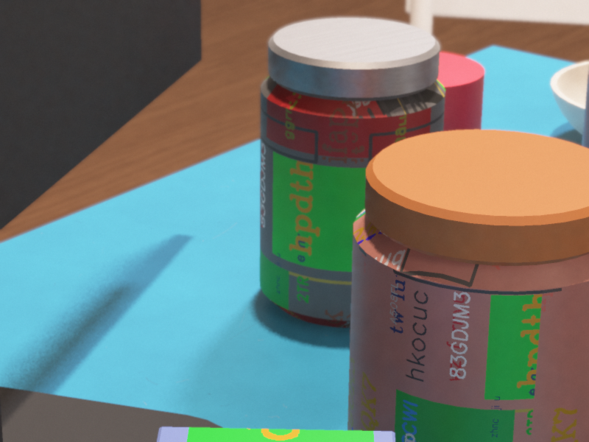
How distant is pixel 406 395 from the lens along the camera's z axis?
0.469 metres

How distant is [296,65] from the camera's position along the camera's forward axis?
603 mm

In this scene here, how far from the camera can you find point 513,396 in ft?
1.505

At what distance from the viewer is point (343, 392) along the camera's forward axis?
0.589 meters

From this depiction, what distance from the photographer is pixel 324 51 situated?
0.608 meters

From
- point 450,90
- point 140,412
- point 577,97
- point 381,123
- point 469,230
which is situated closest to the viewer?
point 469,230

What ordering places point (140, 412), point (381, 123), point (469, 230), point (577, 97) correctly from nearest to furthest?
point (469, 230)
point (140, 412)
point (381, 123)
point (577, 97)

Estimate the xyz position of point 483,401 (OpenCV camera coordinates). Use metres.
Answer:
(0.054, 0.051, 0.460)

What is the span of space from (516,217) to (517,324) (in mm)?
30

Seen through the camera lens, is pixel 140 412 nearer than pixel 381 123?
Yes

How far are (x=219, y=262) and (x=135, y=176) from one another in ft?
7.618

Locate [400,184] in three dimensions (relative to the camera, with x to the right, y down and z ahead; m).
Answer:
(0.031, -0.010, 0.465)

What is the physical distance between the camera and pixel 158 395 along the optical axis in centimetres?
58.6

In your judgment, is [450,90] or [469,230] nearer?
[469,230]

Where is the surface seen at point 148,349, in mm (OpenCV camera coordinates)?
(-56, 49, 619)

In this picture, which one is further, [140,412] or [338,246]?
[338,246]

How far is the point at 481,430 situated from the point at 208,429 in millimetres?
88

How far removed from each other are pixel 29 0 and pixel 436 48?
17.0 centimetres

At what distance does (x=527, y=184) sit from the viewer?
0.466 m

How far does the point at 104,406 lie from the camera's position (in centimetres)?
55.7

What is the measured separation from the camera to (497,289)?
0.446 metres

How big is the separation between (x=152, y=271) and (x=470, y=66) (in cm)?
16.3

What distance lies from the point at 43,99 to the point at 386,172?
133 mm
